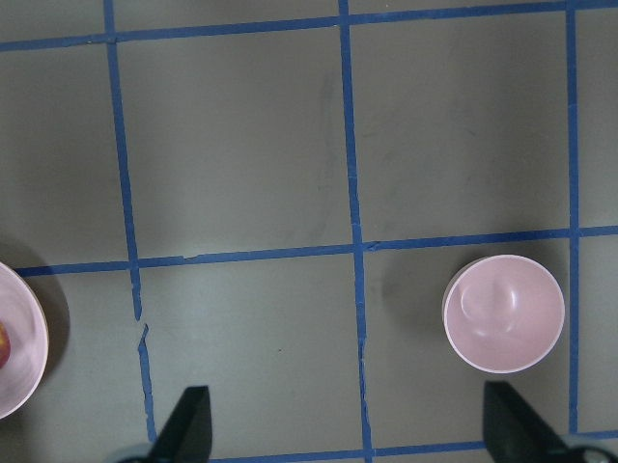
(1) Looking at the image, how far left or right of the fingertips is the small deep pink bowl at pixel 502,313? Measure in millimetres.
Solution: 194 mm to the right
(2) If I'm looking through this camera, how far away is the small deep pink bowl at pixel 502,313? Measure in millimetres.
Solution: 489 mm
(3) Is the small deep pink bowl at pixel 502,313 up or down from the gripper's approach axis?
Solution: down
